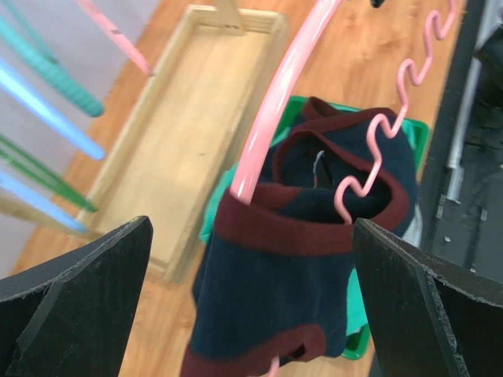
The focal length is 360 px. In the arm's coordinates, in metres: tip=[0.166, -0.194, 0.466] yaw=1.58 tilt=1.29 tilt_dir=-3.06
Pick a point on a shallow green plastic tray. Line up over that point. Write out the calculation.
Shallow green plastic tray: pixel (356, 347)
Where the gripper would land: (332, 307)
Gap right in the image ≈ 0.031 m
Gap up in the image ≈ -0.055 m
Image right, in the arm's axes = (cos(yaw), sin(yaw)) = (cos(1.58), sin(1.58)) = (-0.009, 1.000)
Image up, in the arm's axes = (-sin(yaw), cos(yaw)) = (-1.000, -0.009)
Move = gap right × image right + gap up × image up = 0.031 × (-0.009, 1.000) + (-0.055) × (-1.000, -0.009) = (0.055, 0.031) m
Goal = tip + move = (0.166, -0.194) + (0.055, 0.031) = (0.221, -0.163) m
Length of the move = √(0.055² + 0.031²) = 0.063 m
Lined up to begin with (within 0.02 m)? 0.063 ≥ 0.02, so no
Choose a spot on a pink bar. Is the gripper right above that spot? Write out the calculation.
Pink bar: pixel (322, 11)
Where the gripper would land: (332, 307)
Gap right in the image ≈ 0.038 m (measured in the arm's xy plane; from this camera angle, the point appears left of the landing spot)
Gap up in the image ≈ 0.095 m
Image right, in the arm's axes = (cos(yaw), sin(yaw)) = (cos(1.58), sin(1.58)) = (-0.009, 1.000)
Image up, in the arm's axes = (-sin(yaw), cos(yaw)) = (-1.000, -0.009)
Move = gap right × image right + gap up × image up = 0.038 × (-0.009, 1.000) + 0.095 × (-1.000, -0.009) = (-0.095, 0.037) m
Goal = tip + move = (0.166, -0.194) + (-0.095, 0.037) = (0.071, -0.157) m
Length of the move = √((-0.095)² + 0.037²) = 0.102 m
Lined up (within 0.02 m)? 0.102 ≥ 0.02, so no
